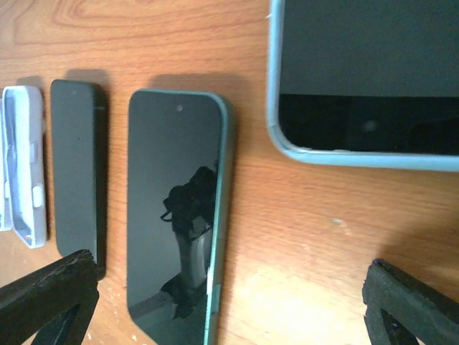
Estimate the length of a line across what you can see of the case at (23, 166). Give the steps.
Real size ≈ 15.4 cm
Opposite edges: (23, 85), (23, 241)
Size in pixels = 241 - 85 = 156 px
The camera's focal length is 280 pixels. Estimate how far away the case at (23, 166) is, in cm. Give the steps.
Depth = focal length · real size / size in pixels = 280 · 15.4 / 156 = 27.6 cm
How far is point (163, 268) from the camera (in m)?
0.154
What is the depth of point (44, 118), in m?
0.249
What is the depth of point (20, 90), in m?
0.259
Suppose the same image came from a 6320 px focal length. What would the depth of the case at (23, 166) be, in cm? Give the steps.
Depth = focal length · real size / size in pixels = 6320 · 15.4 / 156 = 623.9 cm
